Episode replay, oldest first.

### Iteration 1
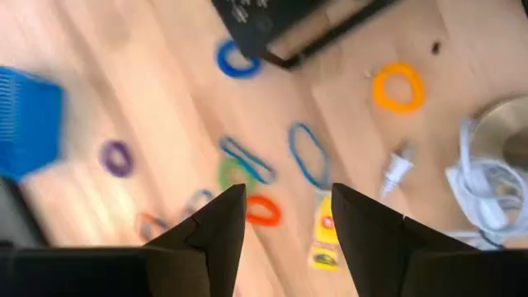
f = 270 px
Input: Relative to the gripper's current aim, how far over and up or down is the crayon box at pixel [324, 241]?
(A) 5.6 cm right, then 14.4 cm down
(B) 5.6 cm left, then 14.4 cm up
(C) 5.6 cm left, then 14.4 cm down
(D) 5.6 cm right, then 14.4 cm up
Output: (A)
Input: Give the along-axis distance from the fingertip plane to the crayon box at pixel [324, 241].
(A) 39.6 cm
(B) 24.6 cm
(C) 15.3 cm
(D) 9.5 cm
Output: (C)

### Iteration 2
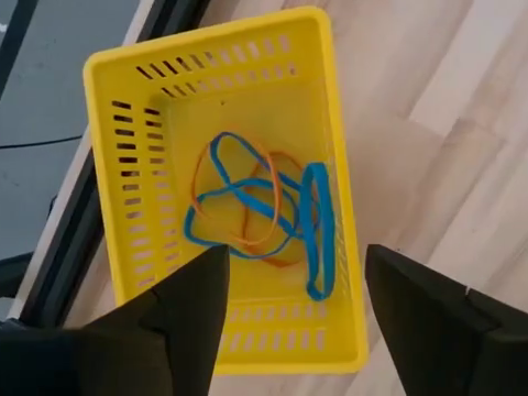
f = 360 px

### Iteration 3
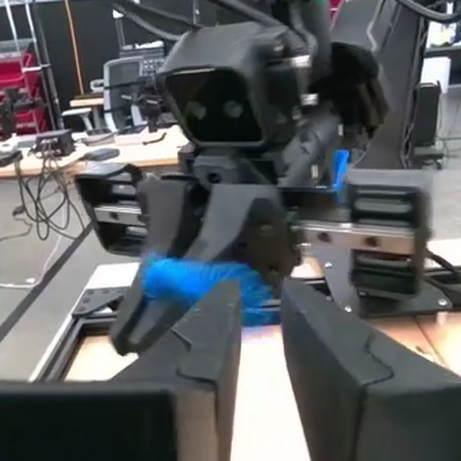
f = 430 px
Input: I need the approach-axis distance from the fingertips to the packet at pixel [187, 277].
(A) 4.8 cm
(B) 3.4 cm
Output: (A)
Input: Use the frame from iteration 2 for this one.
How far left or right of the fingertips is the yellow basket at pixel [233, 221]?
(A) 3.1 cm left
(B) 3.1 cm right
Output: (A)
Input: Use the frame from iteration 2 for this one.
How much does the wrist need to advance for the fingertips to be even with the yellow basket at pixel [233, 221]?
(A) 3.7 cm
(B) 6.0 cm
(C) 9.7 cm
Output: (C)

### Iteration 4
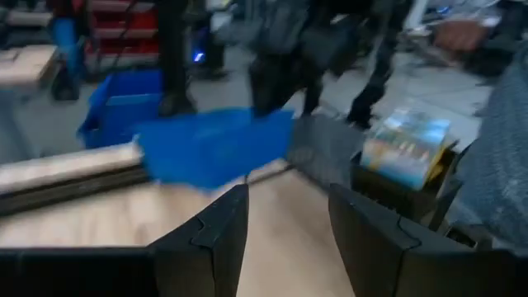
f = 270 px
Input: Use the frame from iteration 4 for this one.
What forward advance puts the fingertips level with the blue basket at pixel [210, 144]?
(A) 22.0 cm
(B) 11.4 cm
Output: (B)
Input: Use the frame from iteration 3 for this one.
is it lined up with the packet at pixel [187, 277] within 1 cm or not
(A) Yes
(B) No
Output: (B)
